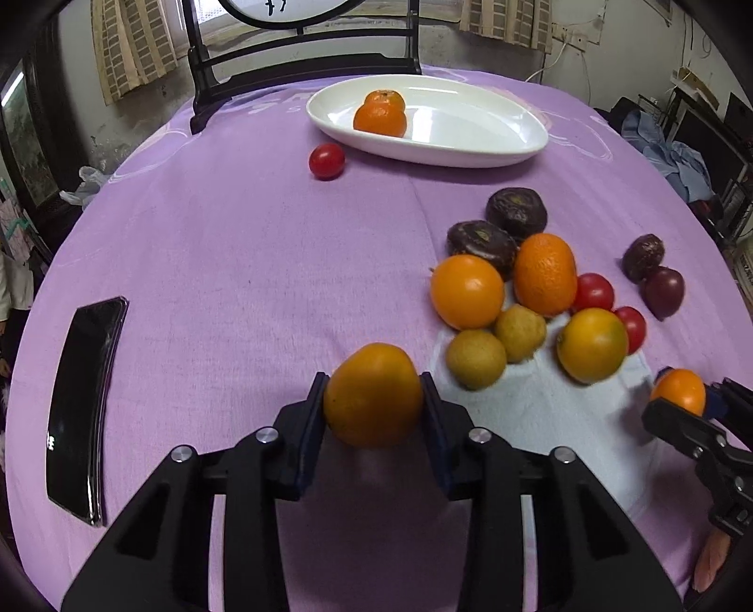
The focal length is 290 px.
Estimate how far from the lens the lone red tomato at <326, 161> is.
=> about 20.0 cm
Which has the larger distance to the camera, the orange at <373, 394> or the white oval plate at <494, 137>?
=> the white oval plate
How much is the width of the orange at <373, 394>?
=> about 3.5 cm
